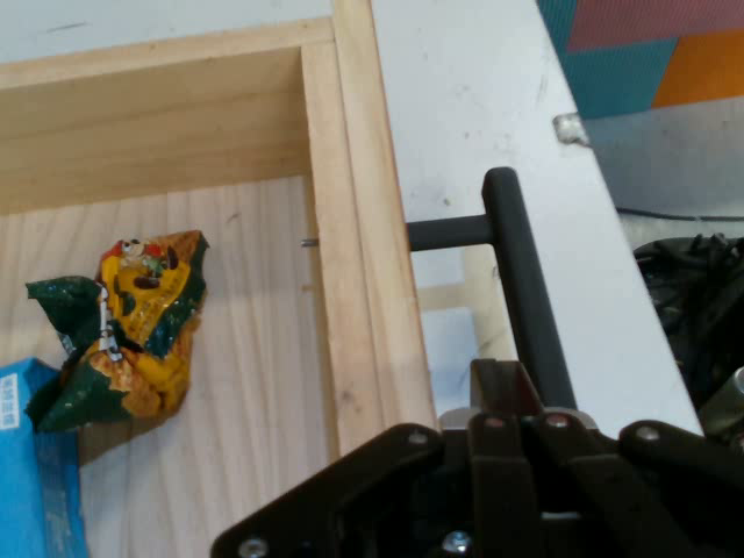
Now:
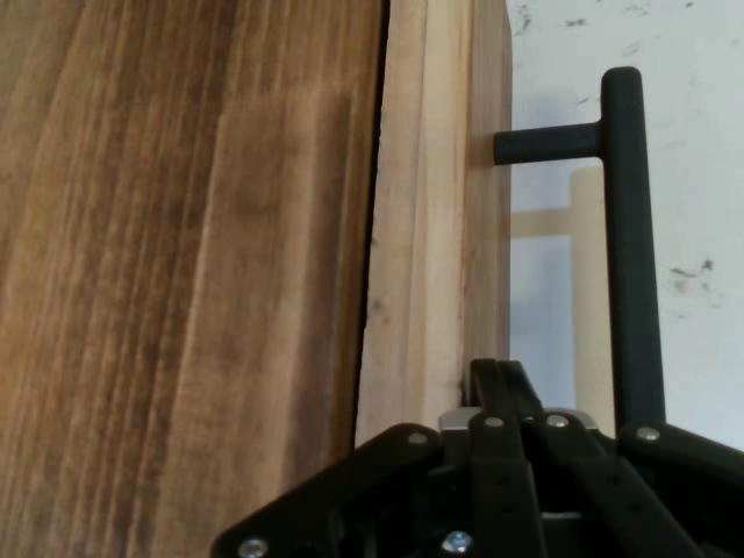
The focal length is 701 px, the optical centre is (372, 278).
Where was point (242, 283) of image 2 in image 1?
out of view
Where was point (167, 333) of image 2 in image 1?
out of view
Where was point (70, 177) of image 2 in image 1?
out of view
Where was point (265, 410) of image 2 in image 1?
out of view
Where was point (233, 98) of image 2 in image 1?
out of view
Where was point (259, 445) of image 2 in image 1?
out of view
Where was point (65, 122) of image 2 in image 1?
out of view
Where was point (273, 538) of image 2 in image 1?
on the gripper
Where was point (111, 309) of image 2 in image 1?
out of view
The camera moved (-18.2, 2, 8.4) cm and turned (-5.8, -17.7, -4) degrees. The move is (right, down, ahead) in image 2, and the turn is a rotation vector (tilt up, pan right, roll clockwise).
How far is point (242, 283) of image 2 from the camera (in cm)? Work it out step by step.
In image 1: out of view, so can't triangulate
Estimated depth ~ 21.0 cm
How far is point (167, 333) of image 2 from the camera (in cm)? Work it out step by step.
In image 1: out of view, so can't triangulate
Estimated depth ~ 21.3 cm
